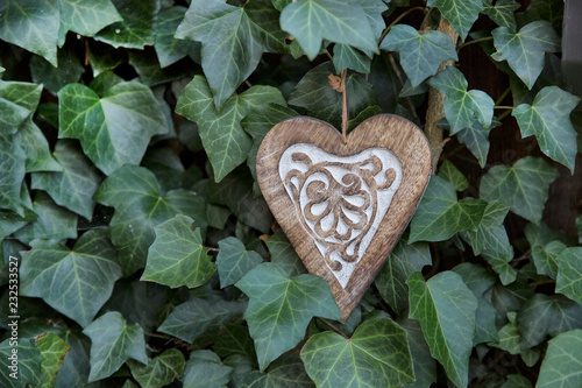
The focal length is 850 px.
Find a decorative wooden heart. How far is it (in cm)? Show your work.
Location: (345, 194)
Endpoints: (342, 317), (363, 121)
Apparent size = √((363 - 342)² + (317 - 121)²) = 197 px
Actual size ≈ 13.4 cm
Distance from the camera = focal length · actual size / apparent size = 850 · 13.4 / 197 = 57.8 cm
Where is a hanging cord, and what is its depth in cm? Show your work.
Location: (345, 106)
Endpoints: (341, 72), (347, 142)
Apparent size = √((347 - 341)² + (142 - 72)²) = 70 px
Actual size ≈ 4.8 cm
Distance from the camera = focal length · actual size / apparent size = 850 · 4.8 / 70 = 58.3 cm
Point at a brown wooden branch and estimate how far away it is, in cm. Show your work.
Location: (438, 103)
Endpoints: (433, 173), (447, 20)
Apparent size = √((447 - 433)² + (173 - 20)²) = 154 px
Actual size ≈ 11.1 cm
Distance from the camera = focal length · actual size / apparent size = 850 · 11.1 / 154 = 61.3 cm
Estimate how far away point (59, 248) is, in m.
0.646
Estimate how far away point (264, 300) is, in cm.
57.1
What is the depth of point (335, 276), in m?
0.590
